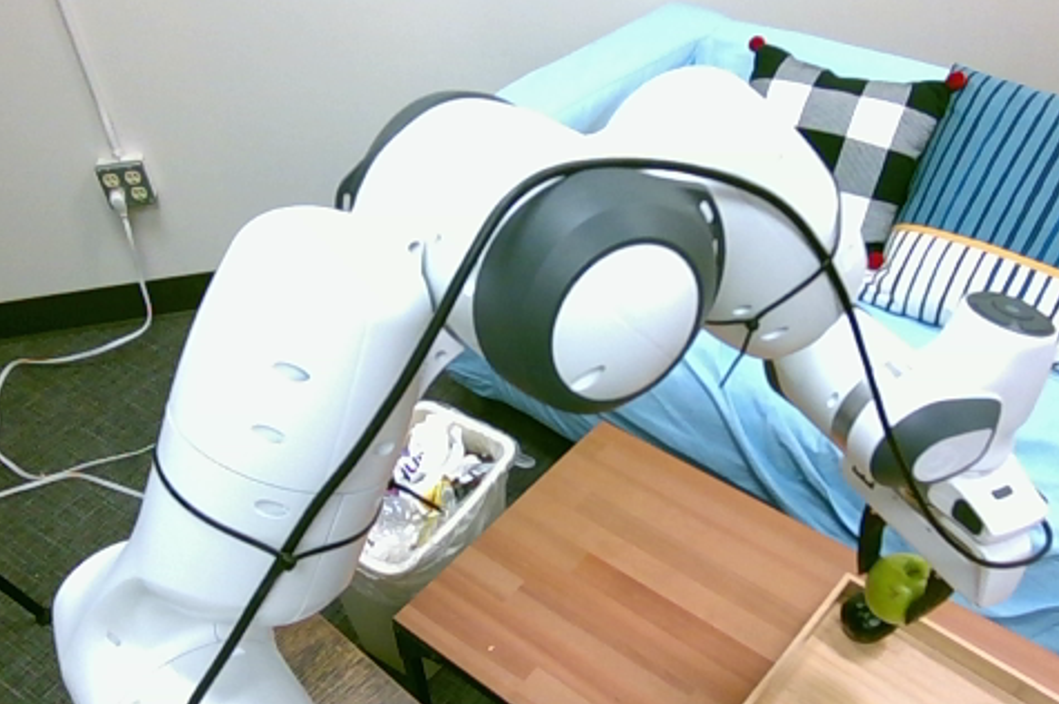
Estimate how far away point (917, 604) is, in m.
0.853
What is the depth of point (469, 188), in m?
0.388
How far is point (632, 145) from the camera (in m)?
0.430
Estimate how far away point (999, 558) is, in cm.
72.9
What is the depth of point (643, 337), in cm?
37.0
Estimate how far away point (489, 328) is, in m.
0.374
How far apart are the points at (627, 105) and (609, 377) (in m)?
0.161
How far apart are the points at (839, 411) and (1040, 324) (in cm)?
15.3
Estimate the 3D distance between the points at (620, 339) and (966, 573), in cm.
54.9
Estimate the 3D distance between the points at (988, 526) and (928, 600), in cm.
14.6
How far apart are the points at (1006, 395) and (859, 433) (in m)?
0.118
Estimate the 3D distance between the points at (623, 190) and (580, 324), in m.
0.059
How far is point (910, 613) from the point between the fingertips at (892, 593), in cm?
3.9
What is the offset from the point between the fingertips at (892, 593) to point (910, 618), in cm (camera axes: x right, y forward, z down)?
0.3, -3.4, 1.9
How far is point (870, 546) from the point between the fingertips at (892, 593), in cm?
5.5
